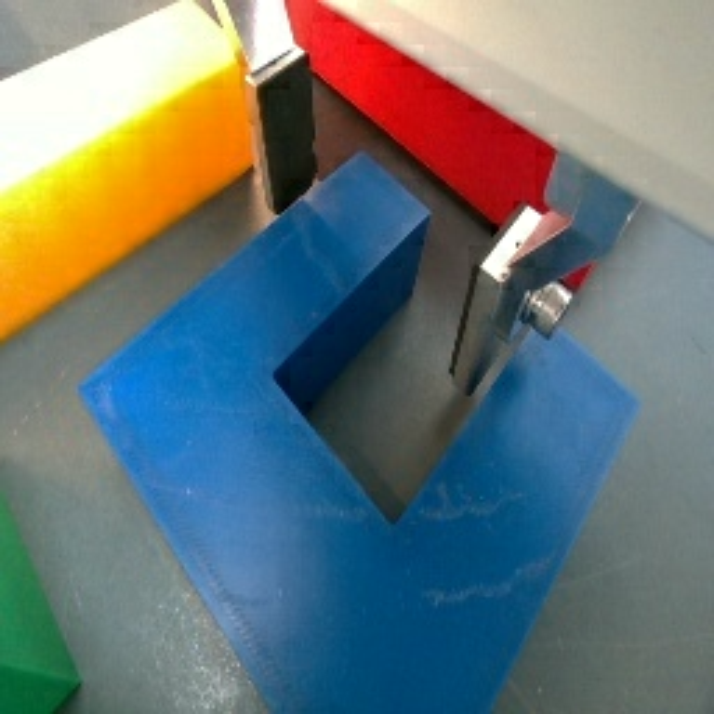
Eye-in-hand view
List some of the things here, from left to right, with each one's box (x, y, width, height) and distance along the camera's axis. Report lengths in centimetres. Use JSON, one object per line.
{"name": "yellow block", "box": [0, 3, 251, 337], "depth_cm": 13.3}
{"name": "blue U-shaped block", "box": [81, 156, 555, 558], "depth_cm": 8.6}
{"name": "red block", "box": [287, 0, 268, 223], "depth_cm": 16.1}

